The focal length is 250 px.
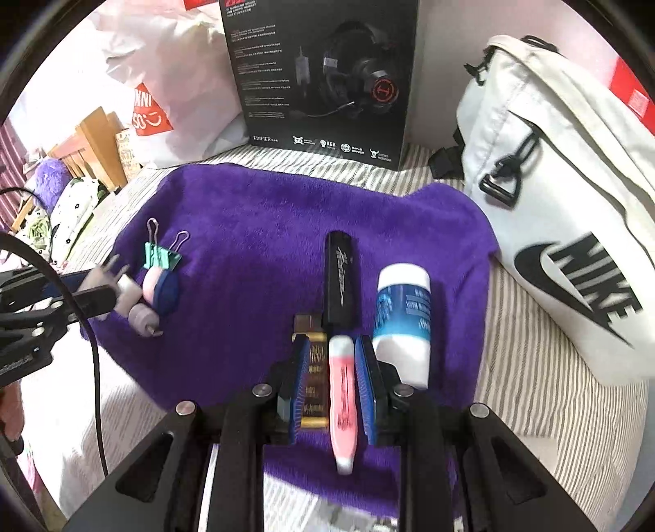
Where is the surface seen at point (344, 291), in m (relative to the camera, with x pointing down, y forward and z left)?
(0.009, 0.177, -0.008)

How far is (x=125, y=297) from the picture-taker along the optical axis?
0.550 feet

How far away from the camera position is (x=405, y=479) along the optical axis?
0.044 m

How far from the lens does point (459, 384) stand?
0.124m

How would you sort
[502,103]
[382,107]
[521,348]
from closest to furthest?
[502,103] < [521,348] < [382,107]

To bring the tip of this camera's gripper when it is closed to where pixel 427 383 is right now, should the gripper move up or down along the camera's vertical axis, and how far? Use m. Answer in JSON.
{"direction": "down", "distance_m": 0.023}

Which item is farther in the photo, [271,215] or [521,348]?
[271,215]

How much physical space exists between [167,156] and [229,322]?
28.3 cm

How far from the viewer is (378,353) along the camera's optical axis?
5.27 inches

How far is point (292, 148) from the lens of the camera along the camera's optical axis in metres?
0.295

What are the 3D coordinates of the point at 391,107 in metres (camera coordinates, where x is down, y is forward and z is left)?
(-0.170, 0.202, -0.058)

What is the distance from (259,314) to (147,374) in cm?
11.2

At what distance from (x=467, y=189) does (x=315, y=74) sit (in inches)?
7.40

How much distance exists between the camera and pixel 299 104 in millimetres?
234

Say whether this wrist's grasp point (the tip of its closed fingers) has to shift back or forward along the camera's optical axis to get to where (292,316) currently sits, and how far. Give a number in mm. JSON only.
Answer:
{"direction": "forward", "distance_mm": 49}

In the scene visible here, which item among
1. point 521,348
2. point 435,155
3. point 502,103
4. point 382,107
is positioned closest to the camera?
point 502,103

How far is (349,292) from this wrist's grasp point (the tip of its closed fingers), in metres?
0.056

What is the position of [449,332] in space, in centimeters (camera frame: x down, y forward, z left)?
(3.8, 16.1, -8.2)

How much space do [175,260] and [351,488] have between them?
0.760 ft

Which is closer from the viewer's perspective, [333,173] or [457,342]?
[457,342]

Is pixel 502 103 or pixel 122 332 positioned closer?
pixel 502 103

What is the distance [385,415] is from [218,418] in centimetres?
5.4

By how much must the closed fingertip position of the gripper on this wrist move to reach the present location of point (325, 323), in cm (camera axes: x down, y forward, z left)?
(-0.6, 3.7, 0.6)

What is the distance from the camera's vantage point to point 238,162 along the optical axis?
0.294 meters

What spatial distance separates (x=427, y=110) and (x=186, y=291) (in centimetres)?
34.8

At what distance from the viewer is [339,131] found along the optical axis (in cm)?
25.1

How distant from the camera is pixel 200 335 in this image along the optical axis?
0.172 metres
